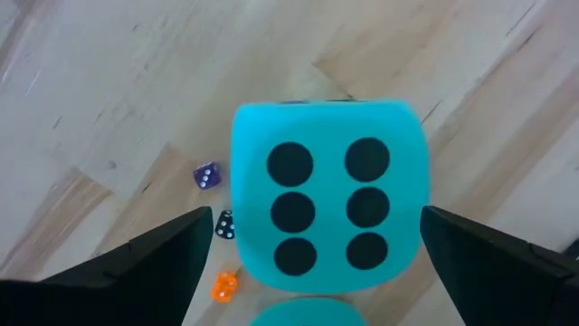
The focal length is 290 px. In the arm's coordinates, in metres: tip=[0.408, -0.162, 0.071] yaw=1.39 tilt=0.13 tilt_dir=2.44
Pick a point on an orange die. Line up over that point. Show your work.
Orange die: at (226, 282)
Going straight down, the gripper lands at: (318, 214)
Offset right in the image ≈ -0.051 m
Offset up in the image ≈ -0.079 m
Image right, in the arm's axes = (cos(yaw), sin(yaw)) = (cos(1.39), sin(1.39)) = (0.180, 0.984)
Image up, in the arm's axes = (-sin(yaw), cos(yaw)) = (-0.984, 0.180)
Move = offset right · image right + offset up · image up = -0.051 · (0.180, 0.984) + (-0.079) · (-0.984, 0.180) = (0.069, -0.064) m
New position = tip + move = (0.408, -0.162) + (0.069, -0.064) = (0.477, -0.226) m
Length of the move = √(0.069² + (-0.064)²) = 0.094 m
Lined up already (within 0.02 m)? 0.094 ≥ 0.02, so no
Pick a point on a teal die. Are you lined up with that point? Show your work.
Teal die: at (330, 157)
Going straight down, the gripper lands at: (318, 214)
Offset right in the image ≈ 0.004 m
Offset up in the image ≈ 0.022 m
Image right, in the arm's axes = (cos(yaw), sin(yaw)) = (cos(1.39), sin(1.39)) = (0.180, 0.984)
Image up, in the arm's axes = (-sin(yaw), cos(yaw)) = (-0.984, 0.180)
Move = offset right · image right + offset up · image up = 0.004 · (0.180, 0.984) + 0.022 · (-0.984, 0.180) = (-0.021, 0.008) m
New position = tip + move = (0.408, -0.162) + (-0.021, 0.008) = (0.387, -0.154) m
Length of the move = √((-0.021)² + 0.008²) = 0.022 m
Lined up (within 0.02 m)? 0.022 ≥ 0.02, so no
